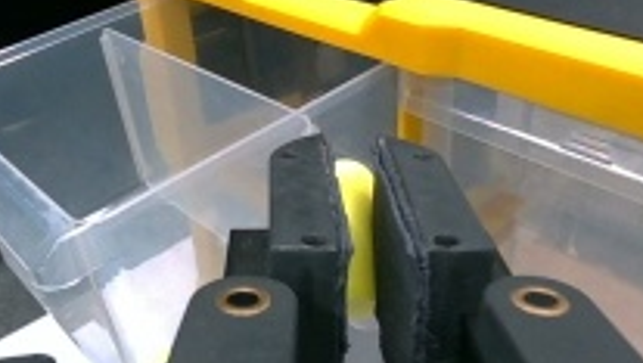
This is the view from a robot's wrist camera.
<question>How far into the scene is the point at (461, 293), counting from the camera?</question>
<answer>8.0 cm</answer>
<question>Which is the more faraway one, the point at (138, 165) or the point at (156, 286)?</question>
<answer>The point at (138, 165)</answer>
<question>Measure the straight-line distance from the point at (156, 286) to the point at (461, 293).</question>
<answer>10.9 cm</answer>
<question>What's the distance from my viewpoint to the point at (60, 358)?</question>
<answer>50.0 cm</answer>
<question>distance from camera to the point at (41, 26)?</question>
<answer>132.3 cm</answer>
